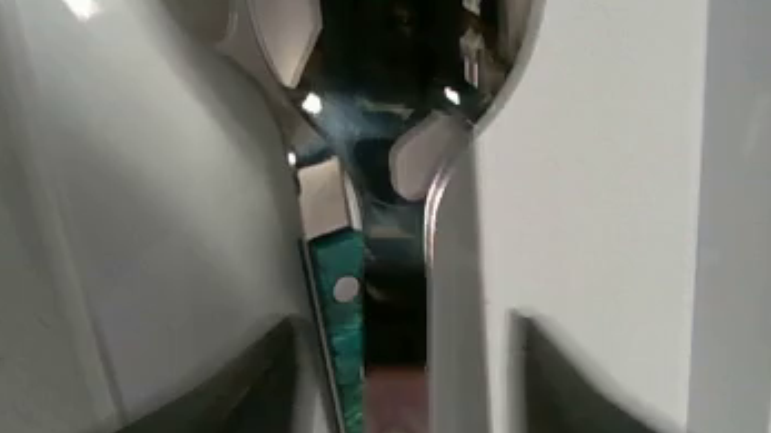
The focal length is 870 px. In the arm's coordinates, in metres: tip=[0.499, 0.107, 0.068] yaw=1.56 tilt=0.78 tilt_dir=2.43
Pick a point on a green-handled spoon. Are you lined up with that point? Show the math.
Green-handled spoon: pixel (327, 287)
Where the gripper would land if lowered vertically: (332, 282)
Offset right in the picture ≈ 0.000 m
Offset up in the picture ≈ -0.001 m
Picture right, in the arm's axes = (cos(yaw), sin(yaw)) = (cos(1.56), sin(1.56)) = (0.011, 1.000)
Picture up, in the arm's axes = (-sin(yaw), cos(yaw)) = (-1.000, 0.011)
Move = offset right · picture right + offset up · picture up = 0.000 · (0.011, 1.000) + (-0.001) · (-1.000, 0.011) = (0.001, 0.000) m
New position = tip + move = (0.499, 0.107) + (0.001, 0.000) = (0.500, 0.107) m
Distance to move = √(0.001² + 0.000²) = 0.001 m
Lined up (within 0.02 m)? 0.001 < 0.02, so yes
